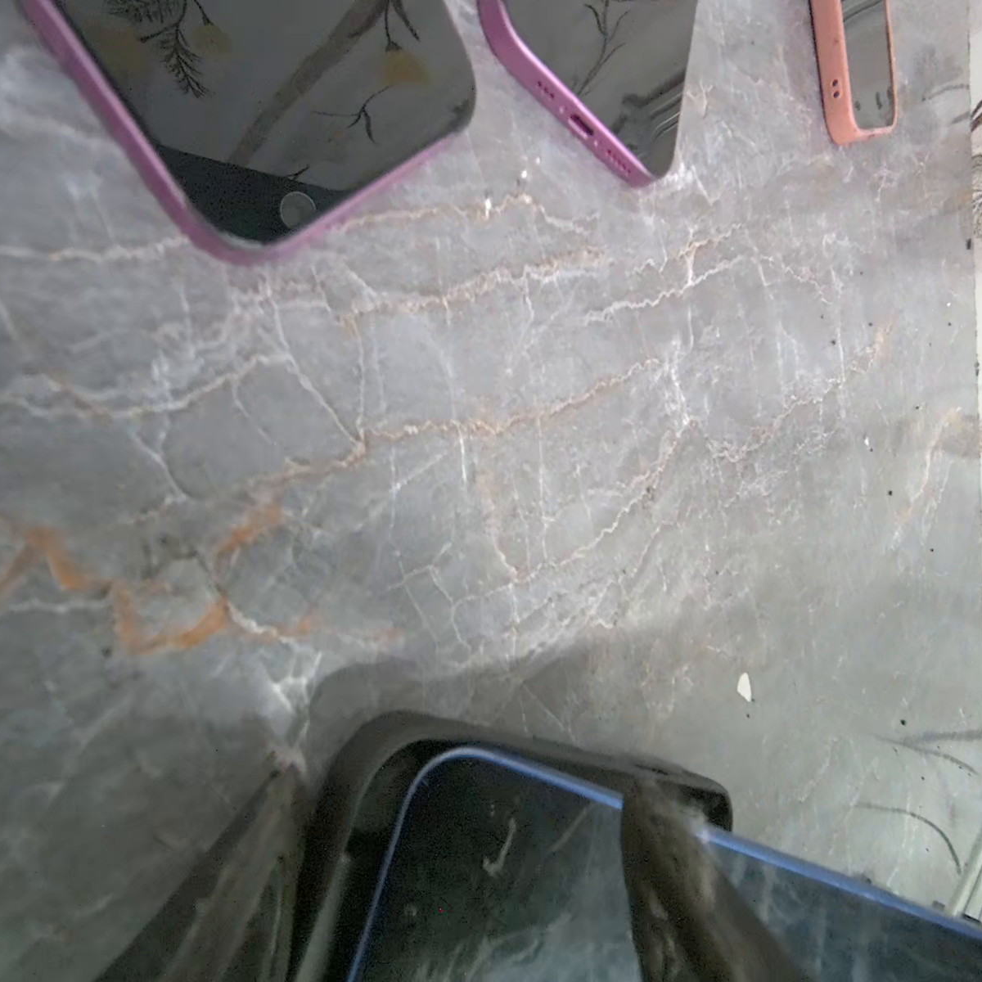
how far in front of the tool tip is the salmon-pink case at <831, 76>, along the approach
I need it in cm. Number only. 23.5
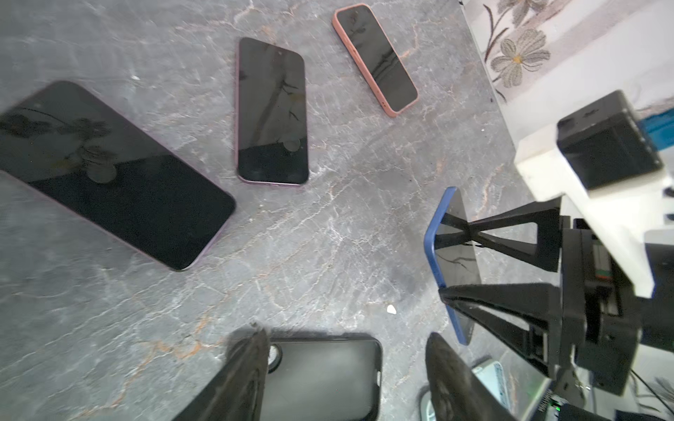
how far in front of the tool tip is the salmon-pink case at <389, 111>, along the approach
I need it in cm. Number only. 28.6
